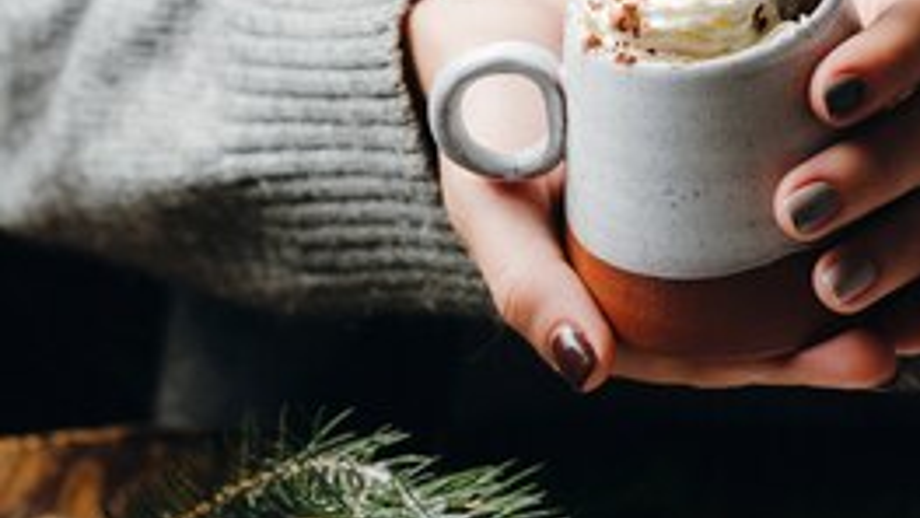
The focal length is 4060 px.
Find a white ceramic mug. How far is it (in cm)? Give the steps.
Pixel: (673, 176)
Endpoints: (473, 50), (830, 316)
Size in the image = sqrt((830 - 473)^2 + (316 - 50)^2) = 445 px
Physical size: about 12.0 cm
Distance from the camera = focal length * physical size / size in the image = 4060 * 12.0 / 445 = 109.5 cm
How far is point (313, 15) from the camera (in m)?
1.340
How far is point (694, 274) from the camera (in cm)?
111.3
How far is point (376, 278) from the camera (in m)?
1.375
